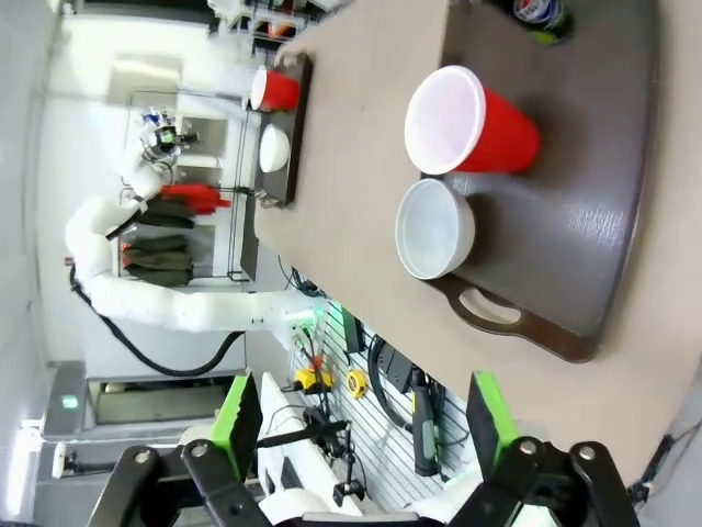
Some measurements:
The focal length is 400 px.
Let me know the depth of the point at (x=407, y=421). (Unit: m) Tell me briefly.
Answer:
Looks like 0.8 metres.
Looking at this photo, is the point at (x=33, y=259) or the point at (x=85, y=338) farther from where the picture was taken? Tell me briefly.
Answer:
Probably the point at (x=85, y=338).
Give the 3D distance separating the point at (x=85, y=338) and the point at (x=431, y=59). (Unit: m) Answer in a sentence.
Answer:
I get 4.7 metres.
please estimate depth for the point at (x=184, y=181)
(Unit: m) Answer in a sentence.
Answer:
The point at (x=184, y=181) sits about 4.1 metres away.
